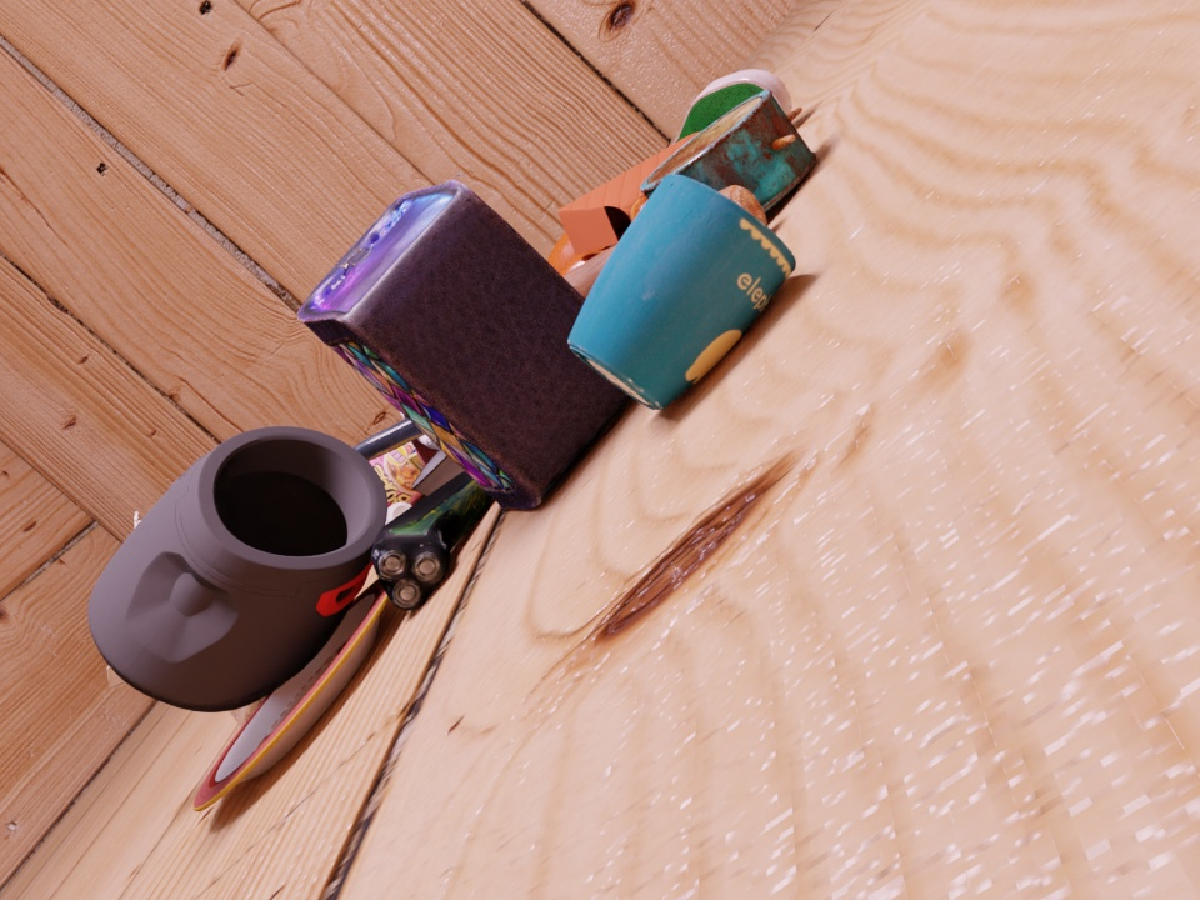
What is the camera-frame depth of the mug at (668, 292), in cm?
62.0
